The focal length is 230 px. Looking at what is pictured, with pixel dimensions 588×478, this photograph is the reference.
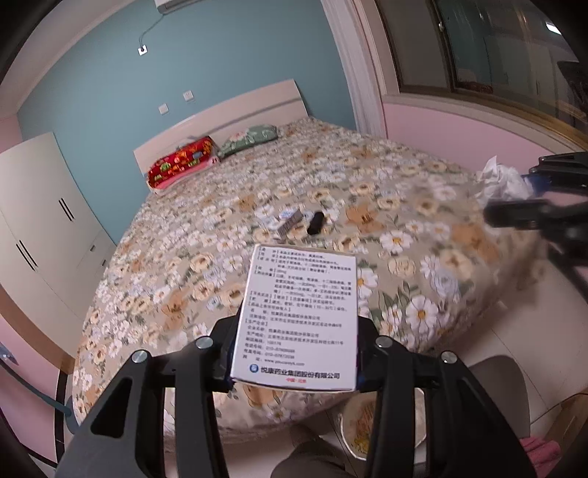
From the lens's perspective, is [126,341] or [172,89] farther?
[172,89]

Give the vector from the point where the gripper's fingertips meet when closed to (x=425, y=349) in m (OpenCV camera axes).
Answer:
(0.274, 0.189, 0.252)

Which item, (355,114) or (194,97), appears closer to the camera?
(194,97)

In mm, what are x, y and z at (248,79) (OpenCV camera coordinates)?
(-458, -1589, 1718)

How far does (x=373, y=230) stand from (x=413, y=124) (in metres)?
1.550

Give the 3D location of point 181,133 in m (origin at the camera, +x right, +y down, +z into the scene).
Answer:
(-1.109, -1.070, 1.783)

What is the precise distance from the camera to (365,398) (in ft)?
1.795

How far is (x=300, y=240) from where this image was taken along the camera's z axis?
25.15 inches

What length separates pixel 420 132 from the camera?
1466mm

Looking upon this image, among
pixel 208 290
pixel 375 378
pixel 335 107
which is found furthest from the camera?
pixel 335 107

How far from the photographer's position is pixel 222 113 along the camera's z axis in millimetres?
1812

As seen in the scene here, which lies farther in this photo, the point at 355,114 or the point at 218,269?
the point at 355,114

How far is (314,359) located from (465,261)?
0.512 meters

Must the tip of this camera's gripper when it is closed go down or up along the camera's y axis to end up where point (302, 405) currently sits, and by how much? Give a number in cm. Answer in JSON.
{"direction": "down", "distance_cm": 26.7}

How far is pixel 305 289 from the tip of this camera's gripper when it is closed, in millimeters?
53

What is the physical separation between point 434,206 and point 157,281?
0.961m

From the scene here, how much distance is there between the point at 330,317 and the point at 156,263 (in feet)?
3.080

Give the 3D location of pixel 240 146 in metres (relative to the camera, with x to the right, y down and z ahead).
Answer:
(-0.464, -0.817, 1.718)

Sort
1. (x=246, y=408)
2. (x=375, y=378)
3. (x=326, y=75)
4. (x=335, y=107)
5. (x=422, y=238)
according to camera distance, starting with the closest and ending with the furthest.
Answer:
(x=375, y=378) → (x=246, y=408) → (x=422, y=238) → (x=326, y=75) → (x=335, y=107)

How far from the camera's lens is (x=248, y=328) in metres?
0.071

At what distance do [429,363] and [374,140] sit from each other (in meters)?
1.268

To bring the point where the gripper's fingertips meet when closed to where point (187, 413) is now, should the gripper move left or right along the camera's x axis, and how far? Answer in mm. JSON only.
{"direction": "left", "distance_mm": 30}

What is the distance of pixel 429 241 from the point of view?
47.7cm

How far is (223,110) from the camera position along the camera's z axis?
5.916 feet

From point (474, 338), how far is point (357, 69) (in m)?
2.215

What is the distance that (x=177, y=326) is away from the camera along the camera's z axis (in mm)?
510

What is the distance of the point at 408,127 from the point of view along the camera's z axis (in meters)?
1.569
